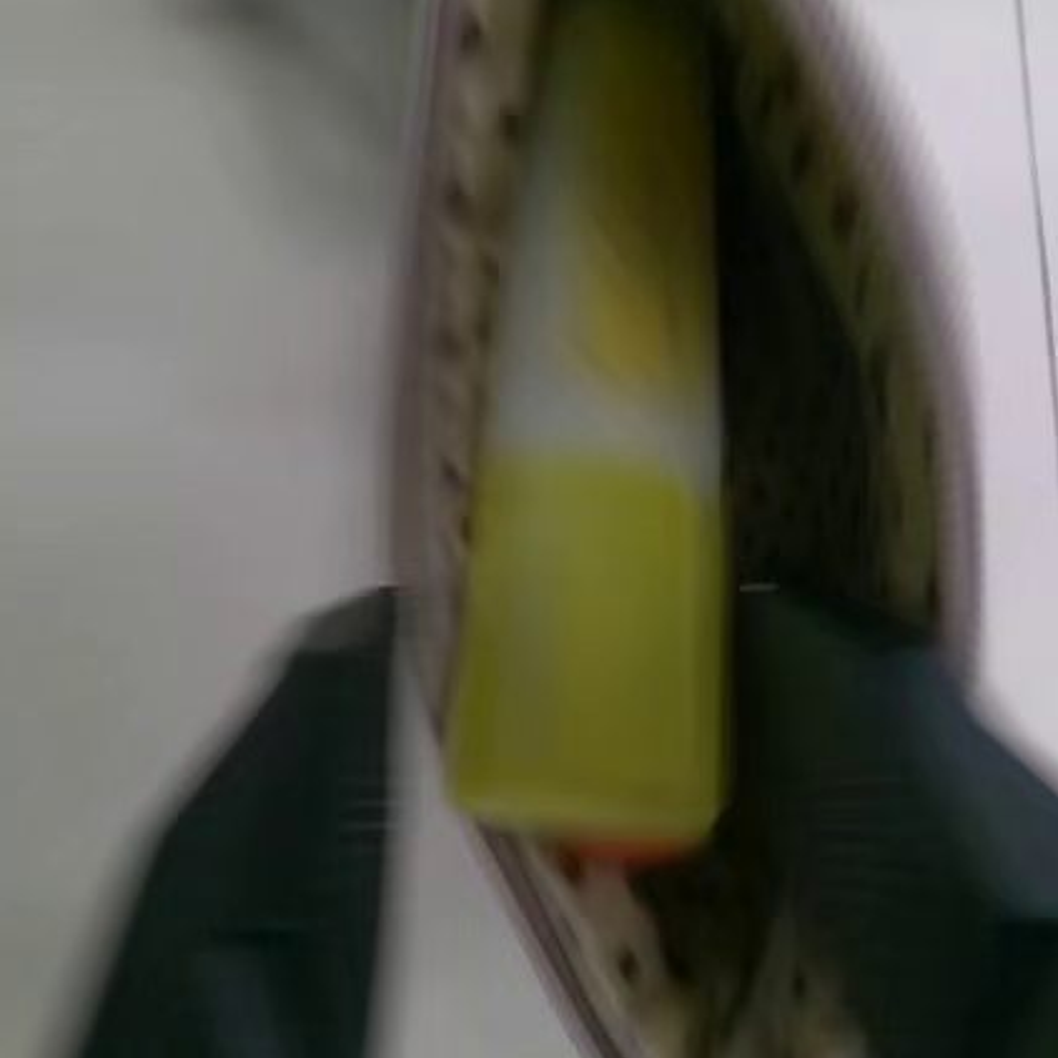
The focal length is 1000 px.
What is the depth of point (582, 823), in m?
0.10
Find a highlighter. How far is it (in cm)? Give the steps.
Pixel: (590, 507)
Endpoints: (487, 399), (719, 415)
Apparent span = sqrt((719 - 487)**2 + (415 - 399)**2) = 233 px
Actual span ~ 2.5 cm
Distance from the camera = focal length * actual span / apparent span = 1000 * 2.5 / 233 = 10.7 cm
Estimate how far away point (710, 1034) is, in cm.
10.4
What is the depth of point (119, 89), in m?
0.13
